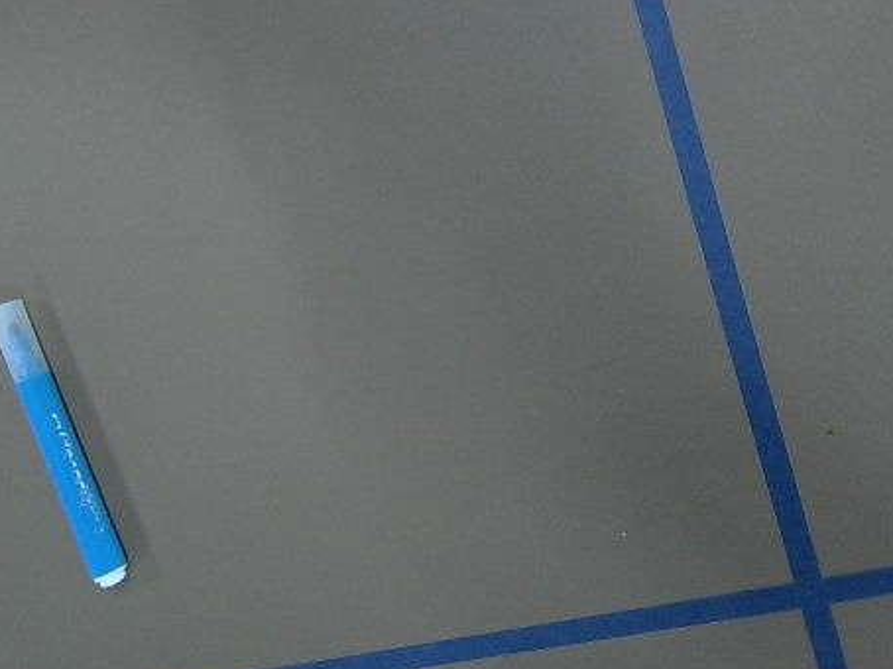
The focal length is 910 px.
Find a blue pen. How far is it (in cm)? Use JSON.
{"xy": [93, 528], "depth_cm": 39.9}
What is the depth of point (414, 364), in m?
0.367
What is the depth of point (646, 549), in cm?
34.9
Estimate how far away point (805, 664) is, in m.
0.337
